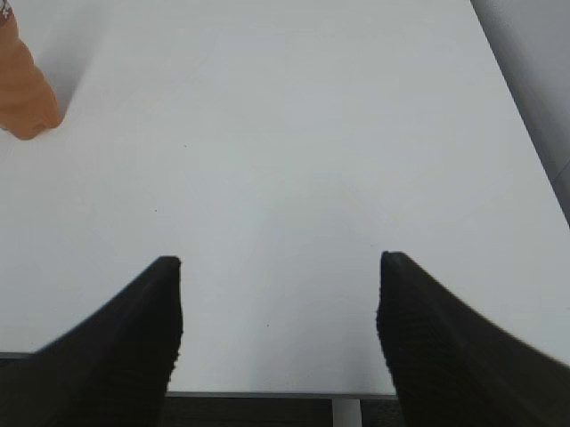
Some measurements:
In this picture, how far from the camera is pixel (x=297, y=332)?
326 mm
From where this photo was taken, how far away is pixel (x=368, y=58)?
522 mm
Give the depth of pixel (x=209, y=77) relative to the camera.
492 mm
